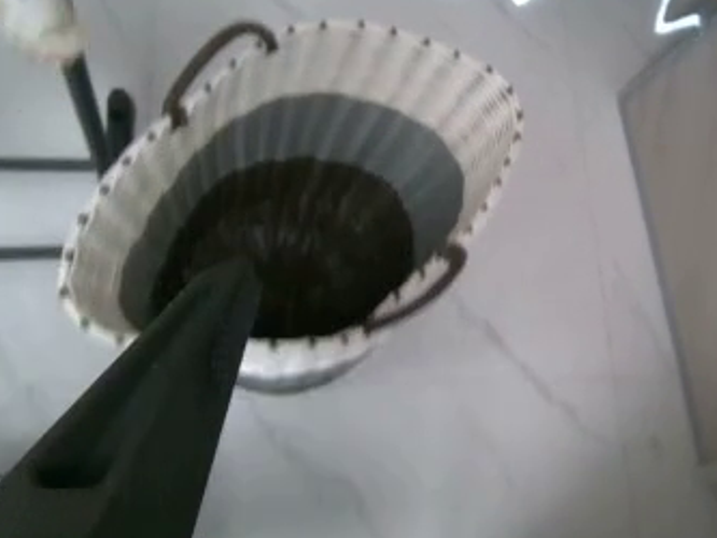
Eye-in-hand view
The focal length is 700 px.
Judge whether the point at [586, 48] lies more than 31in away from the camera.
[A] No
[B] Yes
B
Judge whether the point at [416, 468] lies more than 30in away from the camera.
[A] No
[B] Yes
B
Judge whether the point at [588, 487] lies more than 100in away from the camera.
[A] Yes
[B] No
B
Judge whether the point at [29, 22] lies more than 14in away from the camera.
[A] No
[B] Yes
B
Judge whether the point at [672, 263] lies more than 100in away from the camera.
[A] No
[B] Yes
A
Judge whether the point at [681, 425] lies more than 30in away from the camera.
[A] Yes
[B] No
A
